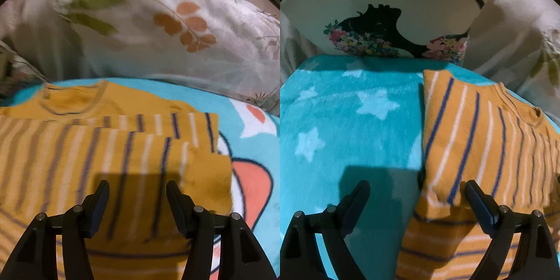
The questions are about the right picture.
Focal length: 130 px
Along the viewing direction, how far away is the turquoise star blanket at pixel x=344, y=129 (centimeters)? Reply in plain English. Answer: The depth of the turquoise star blanket at pixel x=344, y=129 is 15.3cm.
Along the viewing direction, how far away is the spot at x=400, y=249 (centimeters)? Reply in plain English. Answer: The depth of the spot at x=400, y=249 is 10.6cm.
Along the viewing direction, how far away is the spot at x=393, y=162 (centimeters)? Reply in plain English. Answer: The depth of the spot at x=393, y=162 is 14.7cm.
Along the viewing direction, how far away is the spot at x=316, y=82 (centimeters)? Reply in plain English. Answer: The depth of the spot at x=316, y=82 is 17.9cm.
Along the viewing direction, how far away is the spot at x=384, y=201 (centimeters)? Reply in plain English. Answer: The depth of the spot at x=384, y=201 is 12.9cm.
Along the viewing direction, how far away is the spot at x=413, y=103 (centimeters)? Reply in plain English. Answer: The depth of the spot at x=413, y=103 is 18.2cm.
